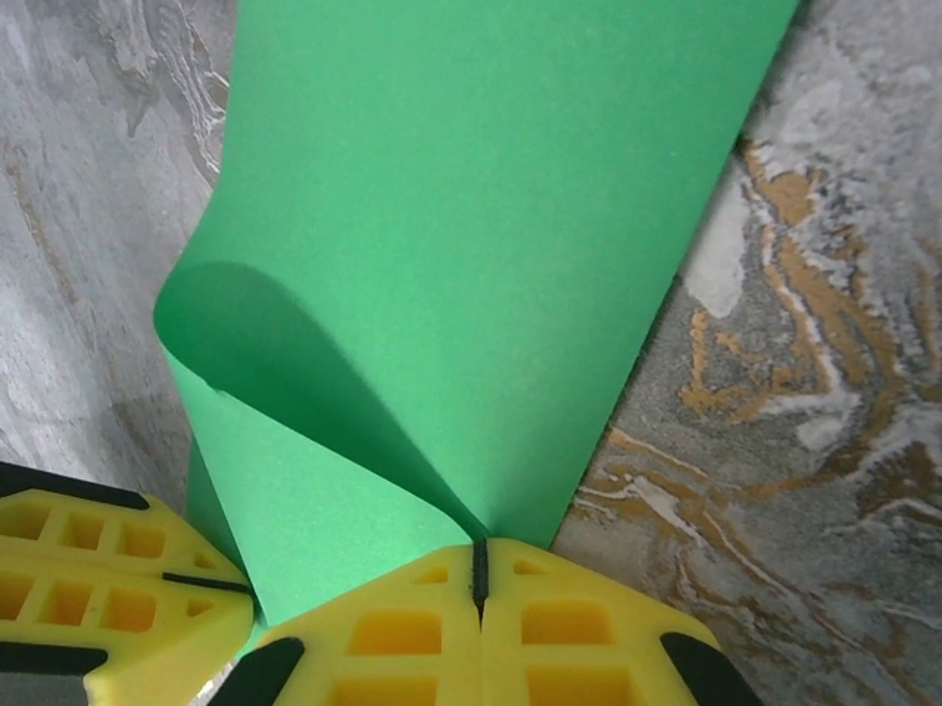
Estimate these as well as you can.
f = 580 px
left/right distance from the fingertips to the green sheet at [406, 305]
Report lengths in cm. left 1.2
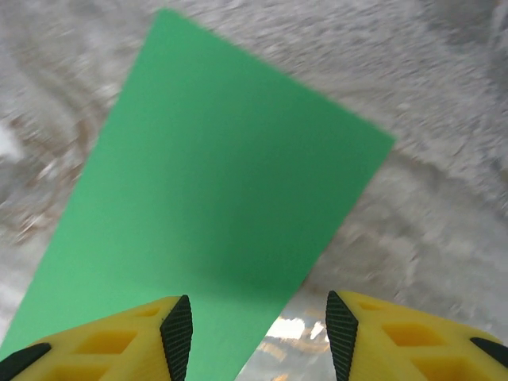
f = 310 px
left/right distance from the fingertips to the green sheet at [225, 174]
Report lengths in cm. left 1.2
